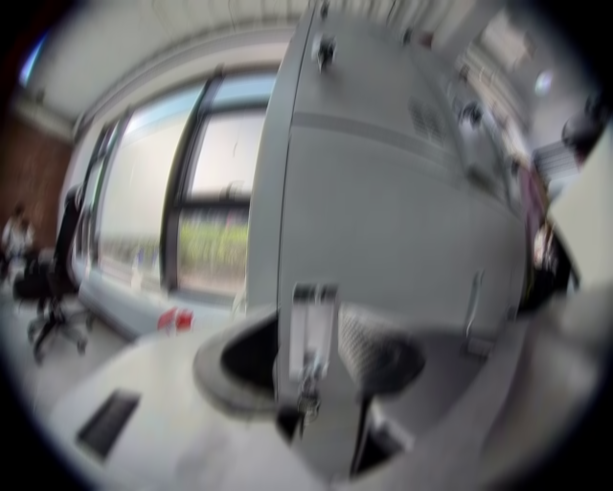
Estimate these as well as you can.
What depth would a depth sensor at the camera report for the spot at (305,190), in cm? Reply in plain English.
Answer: 11.6 centimeters or so.
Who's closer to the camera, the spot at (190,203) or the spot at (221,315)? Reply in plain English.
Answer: the spot at (221,315)
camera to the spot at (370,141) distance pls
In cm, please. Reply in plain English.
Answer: It's about 12.1 centimeters away.
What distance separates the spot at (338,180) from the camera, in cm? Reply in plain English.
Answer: 11.8 centimeters or so.
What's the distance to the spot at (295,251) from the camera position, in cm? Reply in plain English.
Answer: That's 11.6 centimeters.
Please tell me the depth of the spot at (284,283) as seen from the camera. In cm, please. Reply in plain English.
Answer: The depth is 11.5 centimeters.
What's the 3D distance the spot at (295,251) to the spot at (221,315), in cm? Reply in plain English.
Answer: Approximately 90.8 centimeters.
